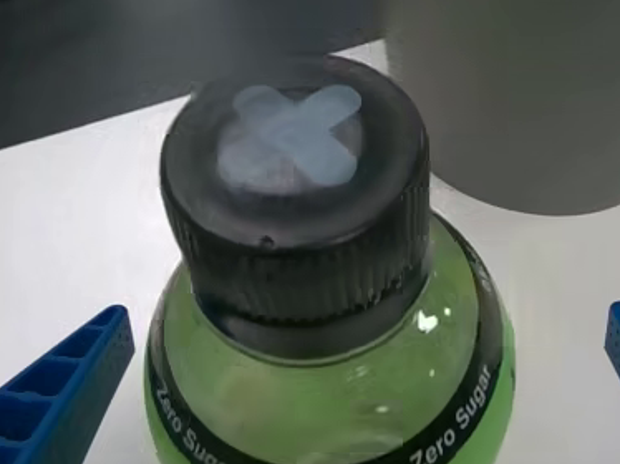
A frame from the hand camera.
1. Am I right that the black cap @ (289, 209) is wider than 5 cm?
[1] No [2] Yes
1
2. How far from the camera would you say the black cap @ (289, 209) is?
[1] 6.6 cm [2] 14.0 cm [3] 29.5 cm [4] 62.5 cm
1
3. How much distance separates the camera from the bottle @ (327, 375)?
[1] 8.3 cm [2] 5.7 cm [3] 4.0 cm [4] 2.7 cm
1
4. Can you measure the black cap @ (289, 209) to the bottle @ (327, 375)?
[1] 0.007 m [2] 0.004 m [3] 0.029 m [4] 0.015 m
3
